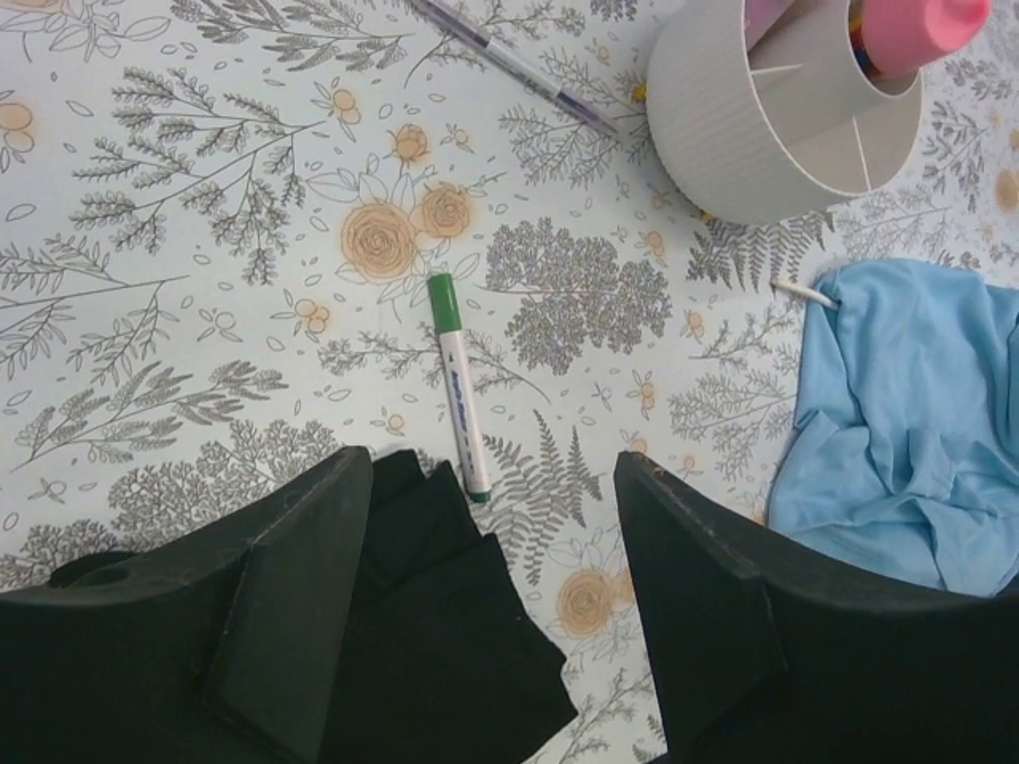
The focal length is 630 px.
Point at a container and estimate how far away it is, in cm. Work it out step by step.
Pixel: (717, 144)
Opposite edges: (647, 113), (921, 113)
Size in pixels = 921 - 647 = 274 px
Physical size ≈ 15.9 cm
Depth = focal length × physical size / size in pixels = 630 × 15.9 / 274 = 36.6 cm
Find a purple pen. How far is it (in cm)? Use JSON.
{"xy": [518, 66], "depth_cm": 34.7}
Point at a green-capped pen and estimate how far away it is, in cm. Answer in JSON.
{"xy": [457, 387], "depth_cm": 32.8}
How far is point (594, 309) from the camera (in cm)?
37.6
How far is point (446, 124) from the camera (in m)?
0.34
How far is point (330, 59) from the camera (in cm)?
30.8
